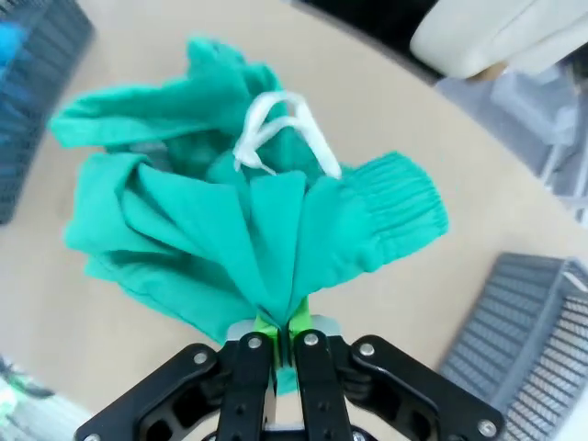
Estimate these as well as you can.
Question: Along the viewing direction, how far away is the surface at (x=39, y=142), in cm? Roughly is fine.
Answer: Approximately 32 centimetres.

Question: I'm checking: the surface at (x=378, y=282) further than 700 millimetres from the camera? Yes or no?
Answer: No.

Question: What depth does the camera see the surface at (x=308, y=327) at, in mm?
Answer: Approximately 123 millimetres.

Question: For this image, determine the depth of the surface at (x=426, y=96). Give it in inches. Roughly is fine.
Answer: The surface at (x=426, y=96) sits about 14 inches away.

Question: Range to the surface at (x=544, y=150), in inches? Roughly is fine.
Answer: Roughly 51 inches.

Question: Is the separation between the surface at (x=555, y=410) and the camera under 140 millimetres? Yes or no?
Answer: No.

